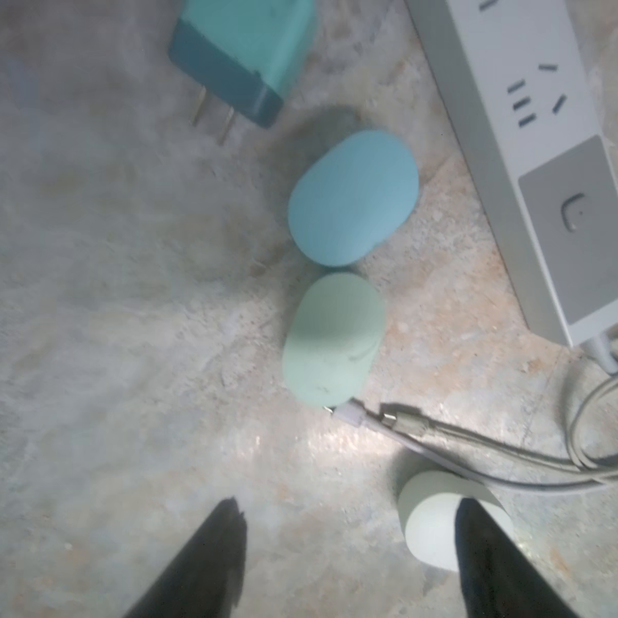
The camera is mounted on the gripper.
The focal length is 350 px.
gripper centering move for the teal charger near (241, 44): left by 1.6in, up by 4.5in
the teal charger near (241, 44) ahead of fingertips along the gripper's pointing direction: 4.0in
gripper advance to level with the white power strip near (502, 54): 4.4in
the white power strip near (502, 54) in-plane gripper correction: right by 2.5in, up by 4.5in
